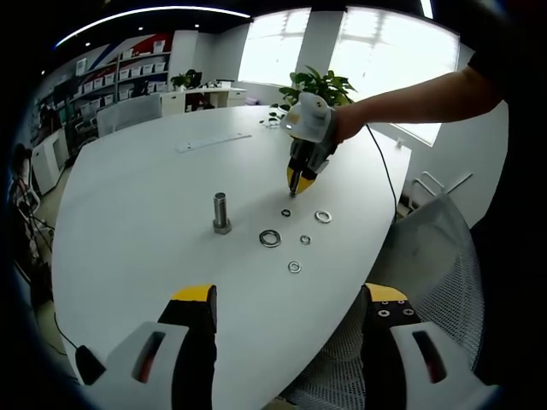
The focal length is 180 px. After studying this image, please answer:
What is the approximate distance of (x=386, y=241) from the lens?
1.174ft

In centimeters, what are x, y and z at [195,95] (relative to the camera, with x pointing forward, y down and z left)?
(249.2, -204.8, 159.1)

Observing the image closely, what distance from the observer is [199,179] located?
37.7 cm

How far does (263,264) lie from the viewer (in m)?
0.25

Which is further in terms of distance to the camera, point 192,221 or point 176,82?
point 176,82

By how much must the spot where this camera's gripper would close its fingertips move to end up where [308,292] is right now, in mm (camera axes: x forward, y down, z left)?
(111, 55, -31)

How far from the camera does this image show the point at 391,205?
46.0 centimetres

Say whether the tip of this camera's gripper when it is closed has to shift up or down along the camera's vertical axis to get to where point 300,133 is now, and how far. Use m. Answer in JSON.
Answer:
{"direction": "up", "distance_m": 0.171}

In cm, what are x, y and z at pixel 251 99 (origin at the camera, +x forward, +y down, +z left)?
(325.0, -229.8, 67.4)

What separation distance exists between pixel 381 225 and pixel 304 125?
286 mm

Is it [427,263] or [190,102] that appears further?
[190,102]

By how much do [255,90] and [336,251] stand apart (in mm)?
3958

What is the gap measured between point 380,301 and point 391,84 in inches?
116.85

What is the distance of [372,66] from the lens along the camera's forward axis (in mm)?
1844

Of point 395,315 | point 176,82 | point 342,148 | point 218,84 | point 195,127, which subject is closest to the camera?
point 395,315

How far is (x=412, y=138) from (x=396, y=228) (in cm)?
238.6

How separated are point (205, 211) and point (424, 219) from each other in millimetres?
443

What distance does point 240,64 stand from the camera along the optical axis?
3099 mm

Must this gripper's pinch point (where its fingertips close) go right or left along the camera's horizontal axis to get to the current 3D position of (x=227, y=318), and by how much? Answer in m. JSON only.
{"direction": "left", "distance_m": 0.070}

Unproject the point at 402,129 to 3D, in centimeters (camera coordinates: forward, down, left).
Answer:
(196.6, -112.2, -165.9)

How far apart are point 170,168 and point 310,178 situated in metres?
0.35

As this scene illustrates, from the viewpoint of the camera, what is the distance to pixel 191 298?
0.09 m

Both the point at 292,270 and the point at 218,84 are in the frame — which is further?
the point at 218,84

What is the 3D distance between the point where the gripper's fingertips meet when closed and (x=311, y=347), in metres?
0.12

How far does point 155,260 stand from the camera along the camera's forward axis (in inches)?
8.20

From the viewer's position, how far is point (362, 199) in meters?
0.45

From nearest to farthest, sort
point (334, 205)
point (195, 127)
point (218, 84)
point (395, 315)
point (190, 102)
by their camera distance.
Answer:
point (395, 315) < point (334, 205) < point (195, 127) < point (190, 102) < point (218, 84)
